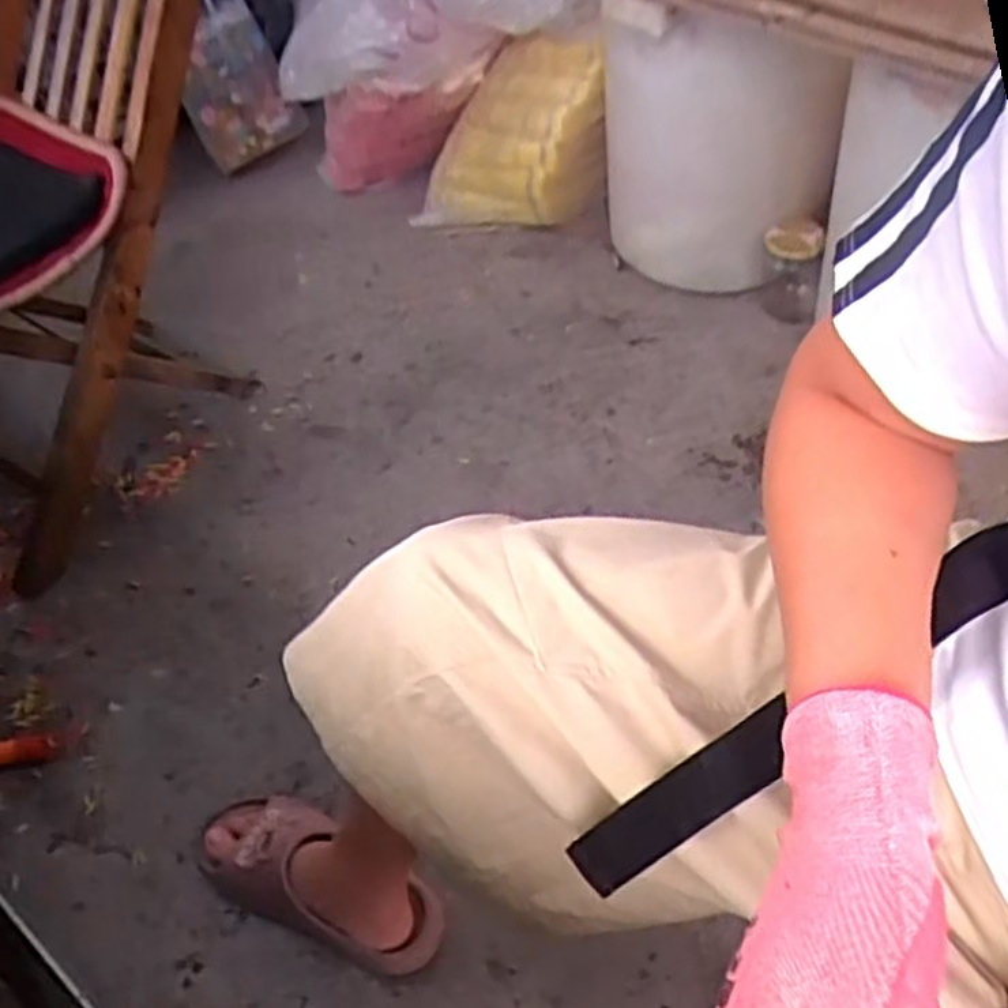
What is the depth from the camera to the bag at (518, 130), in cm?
152.3
